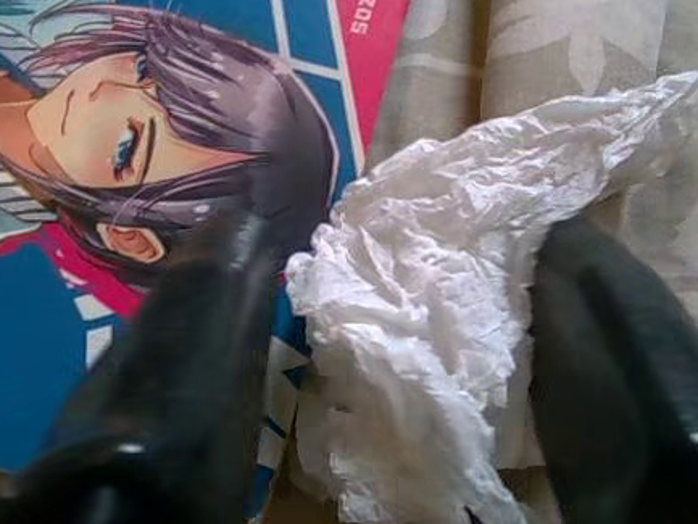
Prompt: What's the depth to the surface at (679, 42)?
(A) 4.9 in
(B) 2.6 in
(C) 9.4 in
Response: (A)

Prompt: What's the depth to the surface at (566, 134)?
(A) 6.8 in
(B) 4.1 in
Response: (B)

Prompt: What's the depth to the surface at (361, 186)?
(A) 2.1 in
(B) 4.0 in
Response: (B)

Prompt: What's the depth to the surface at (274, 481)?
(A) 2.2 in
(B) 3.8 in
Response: (B)

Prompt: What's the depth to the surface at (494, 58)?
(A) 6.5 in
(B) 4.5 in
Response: (B)

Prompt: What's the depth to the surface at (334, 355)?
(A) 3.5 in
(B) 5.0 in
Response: (A)

